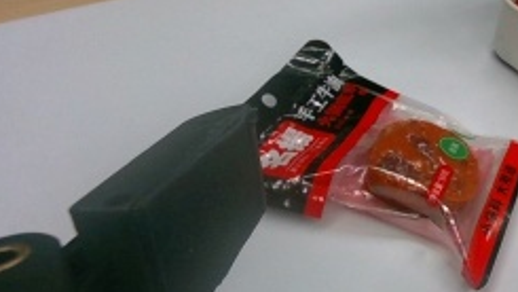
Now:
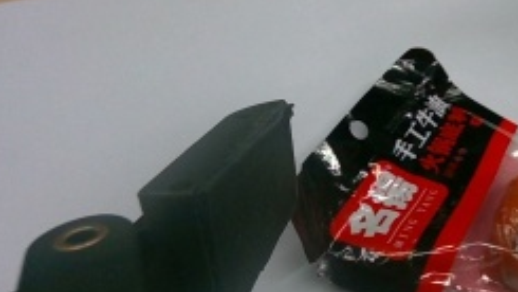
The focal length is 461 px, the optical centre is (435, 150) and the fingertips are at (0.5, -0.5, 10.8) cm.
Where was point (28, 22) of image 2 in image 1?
[2, 41]
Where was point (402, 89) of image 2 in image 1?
[305, 71]
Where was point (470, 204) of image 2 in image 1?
[349, 144]
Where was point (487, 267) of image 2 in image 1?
[358, 182]
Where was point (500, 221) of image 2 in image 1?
[371, 154]
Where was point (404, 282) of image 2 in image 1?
[297, 195]
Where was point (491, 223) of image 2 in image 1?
[364, 155]
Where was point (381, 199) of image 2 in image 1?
[285, 145]
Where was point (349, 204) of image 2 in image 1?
[261, 149]
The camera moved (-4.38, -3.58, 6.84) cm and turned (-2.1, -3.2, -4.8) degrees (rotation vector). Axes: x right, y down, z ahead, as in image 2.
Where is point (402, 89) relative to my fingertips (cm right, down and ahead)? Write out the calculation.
Match in image 1: (305, 71)
Lens distortion: small
Corrected for the turn = (305, 71) rotated by (2.1, 3.2, 4.8) degrees = (339, 45)
Disparity in x = 339 - 402 = -63 px
Pixels from centre = 339 - 435 = -96 px
Depth = (focal length * move right - pixels from centre * move ahead) / disparity = (461 * (-4.38) - (-96) * 6.84) / (-63) = (-2019.18 - (-656.64)) / (-63) = -1362.54 / (-63) = 21.6 cm
Right of the camera = (x - centre x) * depth / focal length = (402 - 435) * 21.6 / 461 = -1.5 cm
Down from the camera = (y - centre y) * depth / focal length = (89 - 150) * 21.6 / 461 = -2.9 cm
From the fingertips = (right, down, depth) - fingertips = (-1.5, -2.9, 21.6) - (0.5, -0.5, 10.8) = (-2.0, -2.4, 10.8) cm
Between the fingers? no
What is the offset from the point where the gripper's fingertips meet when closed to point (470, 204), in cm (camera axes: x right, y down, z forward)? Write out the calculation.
Match in image 1: (349, 144)
Lens distortion: small
Corrected for the turn = (349, 144) rotated by (2.1, 3.2, 4.8) degrees = (377, 121)
Disparity in x = 377 - 470 = -93 px
Pixels from centre = 377 - 435 = -58 px
Depth = (focal length * move right - pixels from centre * move ahead) / disparity = (461 * (-4.38) - (-58) * 6.84) / (-93) = (-2019.18 - (-396.72)) / (-93) = -1622.46 / (-93) = 17.4 cm
Right of the camera = (x - centre x) * depth / focal length = (470 - 435) * 17.4 / 461 = 1.3 cm
Down from the camera = (y - centre y) * depth / focal length = (204 - 150) * 17.4 / 461 = 2.0 cm
From the fingertips = (right, down, depth) - fingertips = (1.3, 2.0, 17.4) - (0.5, -0.5, 10.8) = (0.8, 2.5, 6.6) cm
Between the fingers? no
